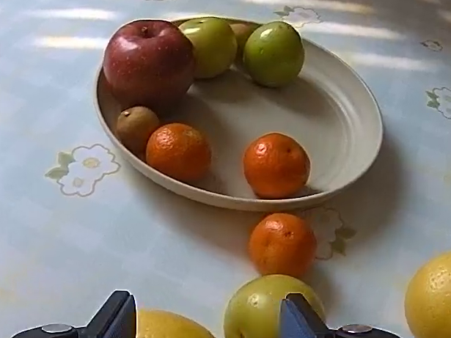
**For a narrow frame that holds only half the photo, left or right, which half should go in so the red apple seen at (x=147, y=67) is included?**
left

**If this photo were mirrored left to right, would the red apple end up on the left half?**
no

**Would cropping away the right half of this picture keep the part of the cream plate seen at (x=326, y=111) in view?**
no

